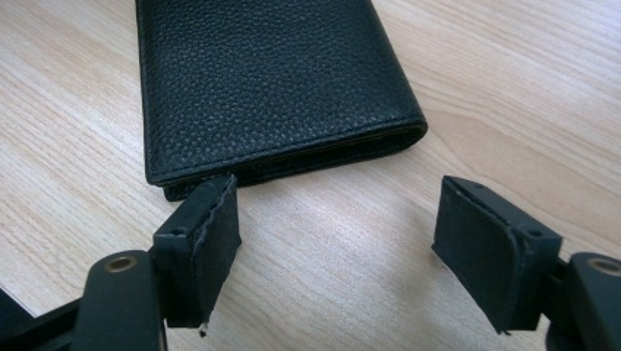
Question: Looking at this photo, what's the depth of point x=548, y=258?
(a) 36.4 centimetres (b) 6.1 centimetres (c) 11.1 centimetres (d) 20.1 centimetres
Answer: (b) 6.1 centimetres

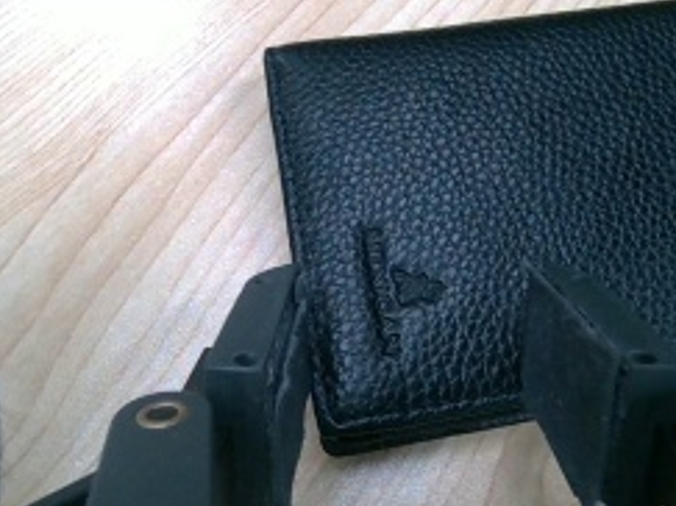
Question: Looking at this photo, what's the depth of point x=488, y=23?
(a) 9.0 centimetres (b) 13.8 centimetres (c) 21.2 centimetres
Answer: (b) 13.8 centimetres

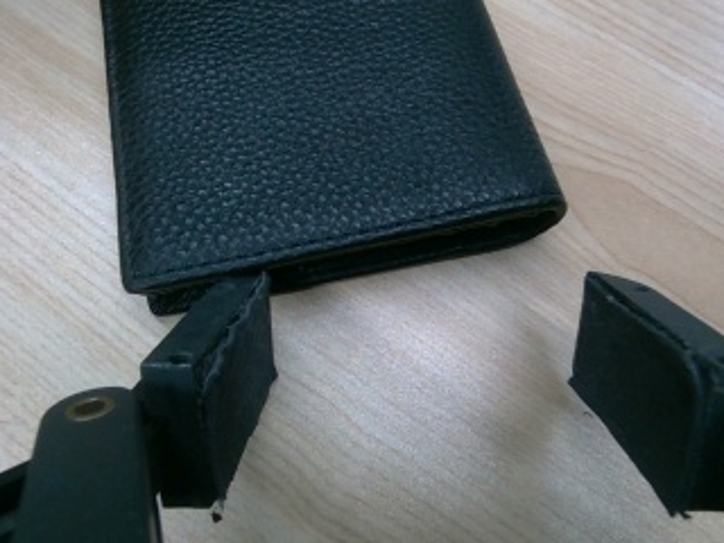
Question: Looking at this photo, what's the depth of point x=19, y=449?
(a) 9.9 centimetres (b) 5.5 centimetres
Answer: (a) 9.9 centimetres

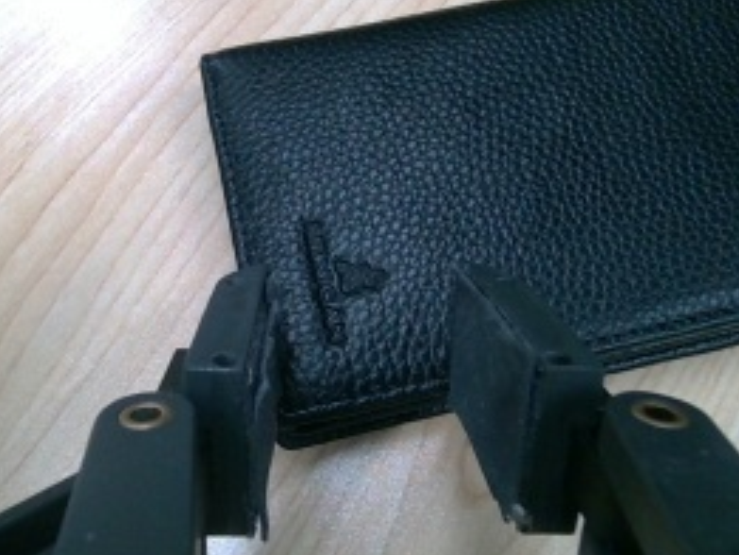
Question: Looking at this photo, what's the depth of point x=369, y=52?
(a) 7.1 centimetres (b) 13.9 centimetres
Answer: (b) 13.9 centimetres

